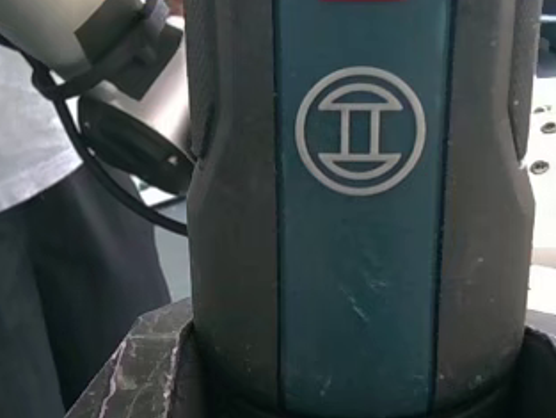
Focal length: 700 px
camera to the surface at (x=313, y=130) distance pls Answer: 64 mm
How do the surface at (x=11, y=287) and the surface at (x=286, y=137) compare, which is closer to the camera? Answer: the surface at (x=286, y=137)
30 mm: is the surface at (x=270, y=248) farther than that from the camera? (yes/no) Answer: yes
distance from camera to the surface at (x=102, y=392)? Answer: 68 mm
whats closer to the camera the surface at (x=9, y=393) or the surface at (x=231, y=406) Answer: the surface at (x=231, y=406)
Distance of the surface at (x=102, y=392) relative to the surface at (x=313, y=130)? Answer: 33 mm
